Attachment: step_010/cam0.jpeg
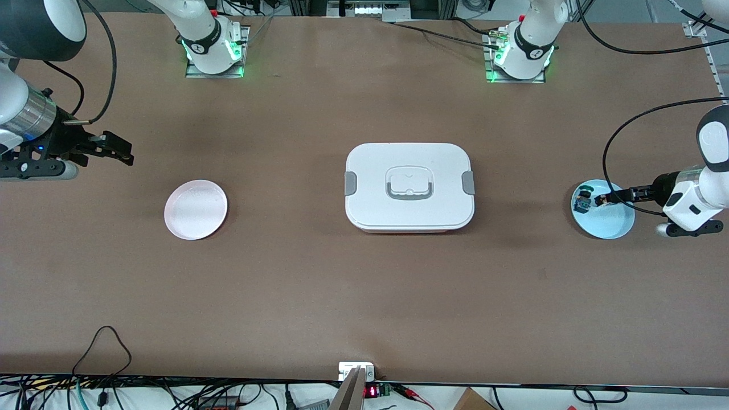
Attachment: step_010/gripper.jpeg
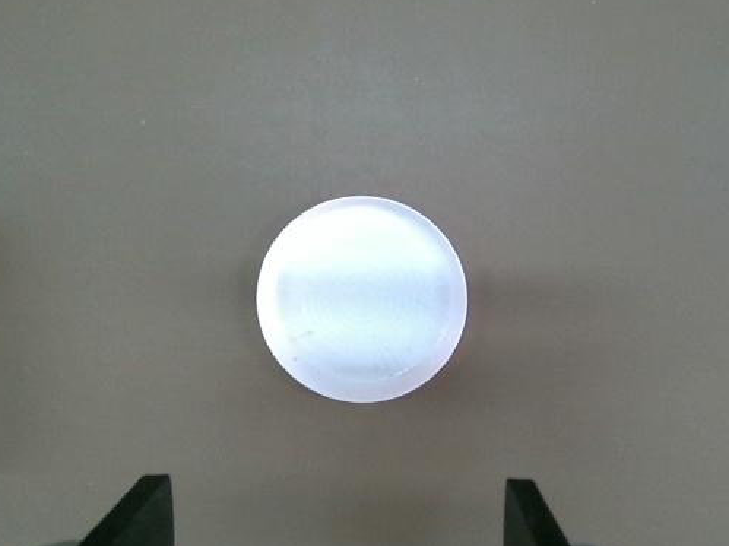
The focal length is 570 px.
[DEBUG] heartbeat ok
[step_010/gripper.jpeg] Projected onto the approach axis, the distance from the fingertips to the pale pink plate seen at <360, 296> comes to 35.0 cm.
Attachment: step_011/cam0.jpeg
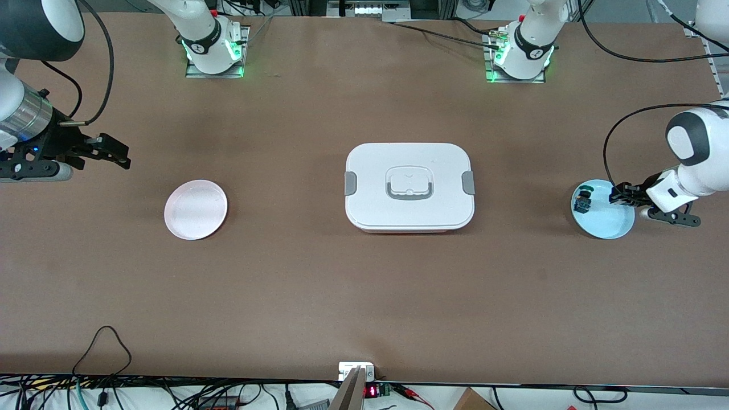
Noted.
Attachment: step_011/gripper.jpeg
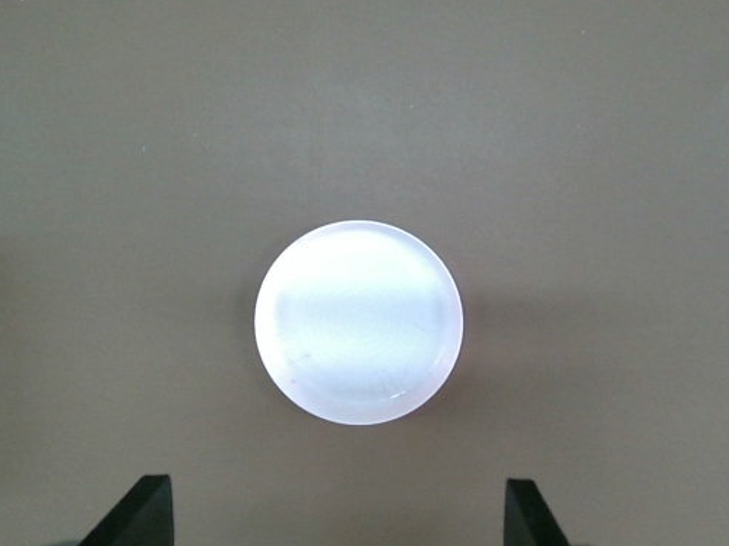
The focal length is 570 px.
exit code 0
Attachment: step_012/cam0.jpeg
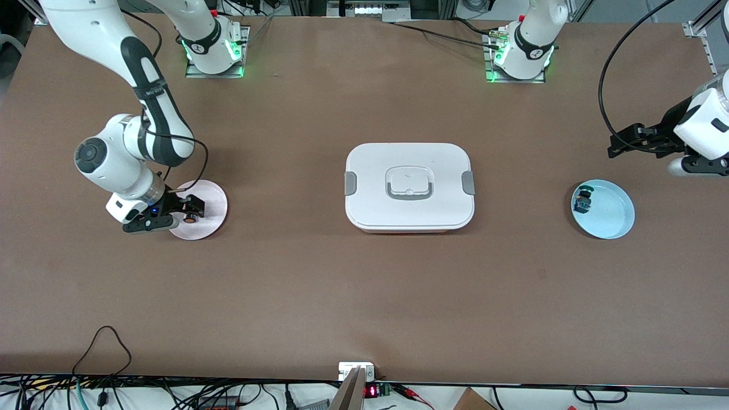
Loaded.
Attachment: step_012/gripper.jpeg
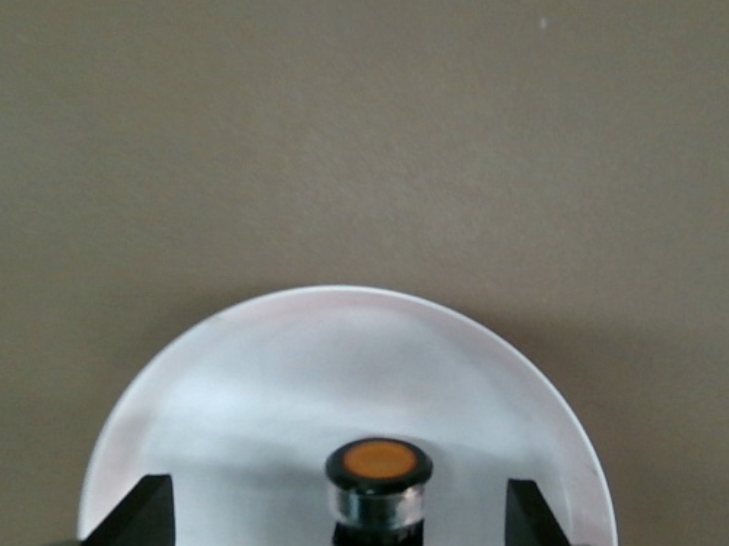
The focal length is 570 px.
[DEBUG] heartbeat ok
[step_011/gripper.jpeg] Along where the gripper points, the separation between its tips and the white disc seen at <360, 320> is 35.3 cm.
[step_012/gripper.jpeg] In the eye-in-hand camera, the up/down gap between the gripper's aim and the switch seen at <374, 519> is 1.0 cm down.
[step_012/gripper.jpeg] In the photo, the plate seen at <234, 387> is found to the left of the gripper.
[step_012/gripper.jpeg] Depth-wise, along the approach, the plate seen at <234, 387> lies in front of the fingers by 4.3 cm.
